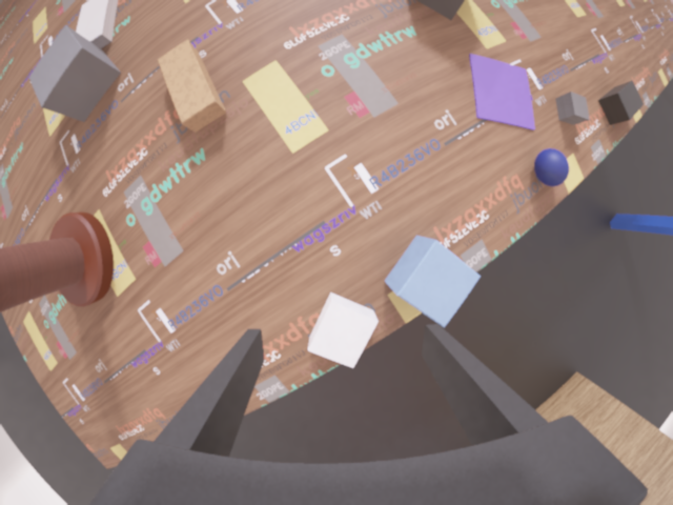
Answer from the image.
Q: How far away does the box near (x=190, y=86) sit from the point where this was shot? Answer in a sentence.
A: From the viewpoint of this photo, the box near (x=190, y=86) is 17.1 cm away.
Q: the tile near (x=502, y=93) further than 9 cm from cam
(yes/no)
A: yes
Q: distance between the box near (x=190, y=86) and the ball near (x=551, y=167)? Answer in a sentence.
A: The real-world distance between the box near (x=190, y=86) and the ball near (x=551, y=167) is approximately 28.8 cm.
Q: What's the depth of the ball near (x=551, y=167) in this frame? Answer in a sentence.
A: Judging by eye, the ball near (x=551, y=167) is 18.3 cm from the camera.
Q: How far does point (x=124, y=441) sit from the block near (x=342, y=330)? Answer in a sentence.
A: A string stretched from the block near (x=342, y=330) to point (x=124, y=441) would measure 32.5 cm.
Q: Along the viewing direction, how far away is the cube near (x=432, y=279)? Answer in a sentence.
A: The cube near (x=432, y=279) sits 17.6 cm from the camera.
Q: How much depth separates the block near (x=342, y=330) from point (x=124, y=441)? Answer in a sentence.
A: The depth gap between the block near (x=342, y=330) and the farther point (x=124, y=441) is 3.8 cm.
